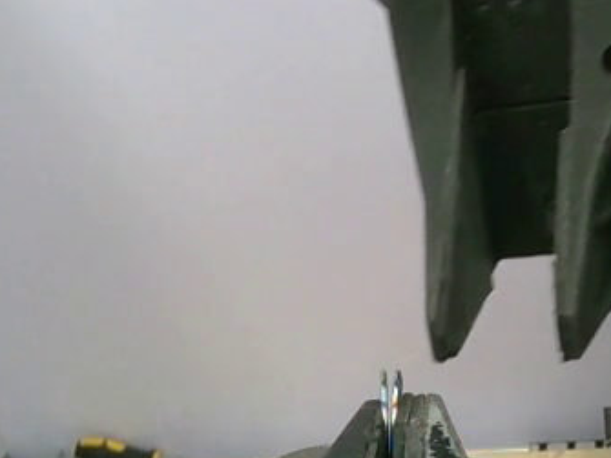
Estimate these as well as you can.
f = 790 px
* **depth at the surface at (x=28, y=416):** 1017 millimetres
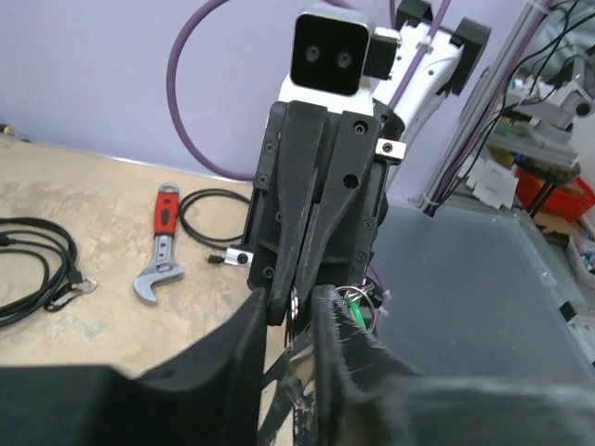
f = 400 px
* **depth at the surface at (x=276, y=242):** 207 millimetres
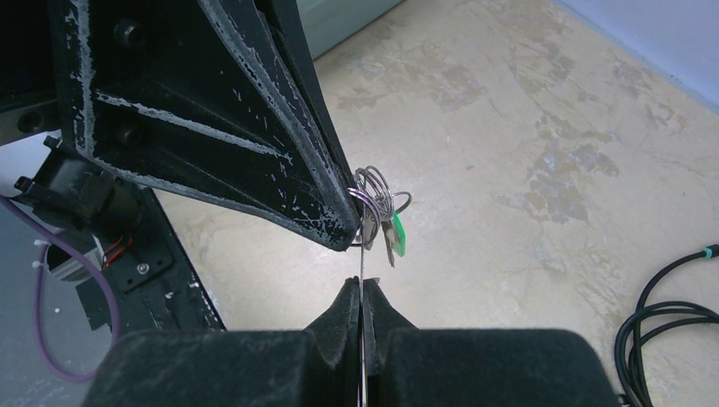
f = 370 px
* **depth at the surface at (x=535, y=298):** 424 millimetres
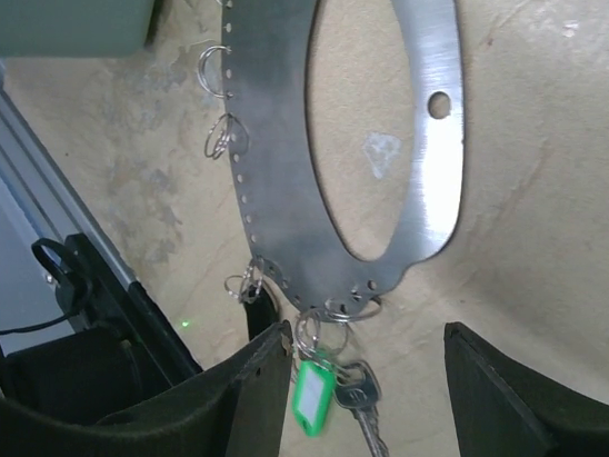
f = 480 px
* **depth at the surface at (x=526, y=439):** 66 millimetres
